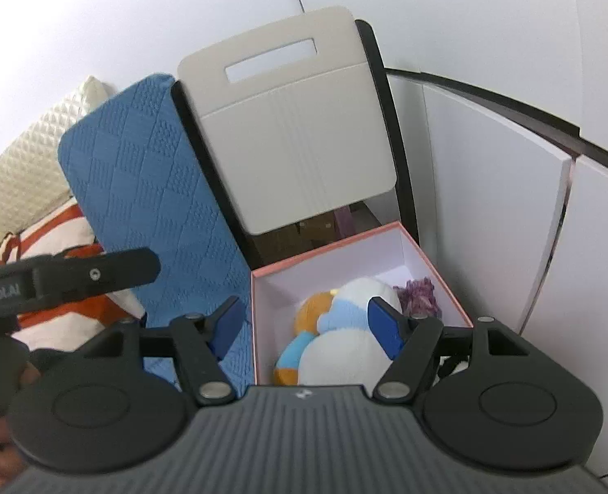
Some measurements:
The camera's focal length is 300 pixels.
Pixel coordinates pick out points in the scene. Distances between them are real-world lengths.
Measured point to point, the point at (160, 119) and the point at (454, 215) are 596 mm apart.
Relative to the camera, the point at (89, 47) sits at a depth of 773 mm.
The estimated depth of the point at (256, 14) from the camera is 1016 mm.
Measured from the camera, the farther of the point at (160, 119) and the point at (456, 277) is the point at (456, 277).
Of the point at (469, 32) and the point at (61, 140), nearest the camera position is the point at (469, 32).
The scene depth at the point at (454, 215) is 561 mm.
